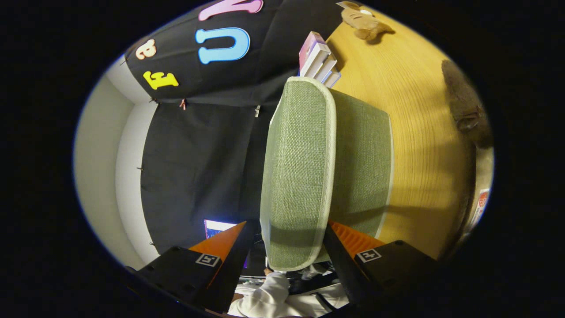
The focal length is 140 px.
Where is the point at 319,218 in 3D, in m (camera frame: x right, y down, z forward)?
(0.029, 0.054, 0.118)

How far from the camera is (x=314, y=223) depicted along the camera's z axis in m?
0.117

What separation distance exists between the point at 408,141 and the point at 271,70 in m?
0.897

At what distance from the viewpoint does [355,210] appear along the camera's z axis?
6.64 inches

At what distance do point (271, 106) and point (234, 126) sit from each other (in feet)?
1.125

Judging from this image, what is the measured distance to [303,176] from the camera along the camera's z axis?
0.117 metres

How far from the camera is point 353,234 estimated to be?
0.339ft

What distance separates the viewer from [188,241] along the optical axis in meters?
0.828

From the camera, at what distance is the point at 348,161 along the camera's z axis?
16.3 centimetres

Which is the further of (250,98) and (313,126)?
(250,98)

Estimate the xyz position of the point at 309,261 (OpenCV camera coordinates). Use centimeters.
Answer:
(2.4, 11.5, 11.7)

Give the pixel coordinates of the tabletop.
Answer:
(419,132)

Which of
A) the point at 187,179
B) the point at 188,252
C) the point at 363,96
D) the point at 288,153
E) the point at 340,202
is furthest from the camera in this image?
the point at 187,179

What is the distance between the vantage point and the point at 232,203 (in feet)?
3.152

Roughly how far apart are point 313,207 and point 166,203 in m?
1.264

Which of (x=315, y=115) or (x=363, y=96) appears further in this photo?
(x=363, y=96)

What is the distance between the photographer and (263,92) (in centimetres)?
96.3

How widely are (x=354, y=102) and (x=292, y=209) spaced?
173 mm
